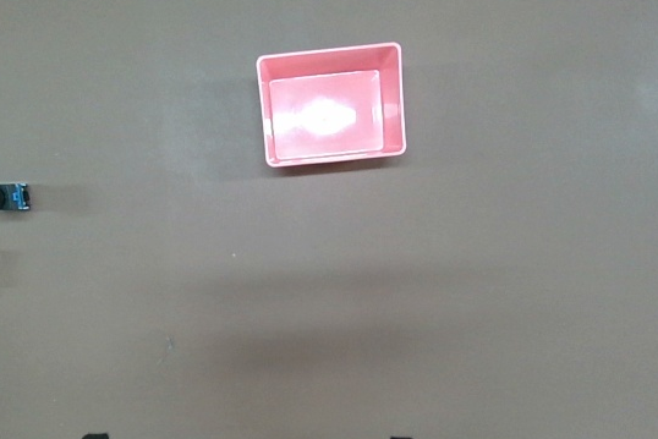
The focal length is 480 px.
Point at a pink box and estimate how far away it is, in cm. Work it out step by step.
Position in the image: (333, 106)
Endpoints: (327, 50), (338, 160)
Apparent span = sqrt((338 - 327)**2 + (160 - 50)**2) = 111 px
Physical span ~ 12.0 cm
Depth = focal length * physical span / apparent span = 480 * 12.0 / 111 = 51.9 cm
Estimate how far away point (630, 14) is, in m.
0.524
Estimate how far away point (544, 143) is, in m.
0.550
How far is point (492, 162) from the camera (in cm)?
55.4
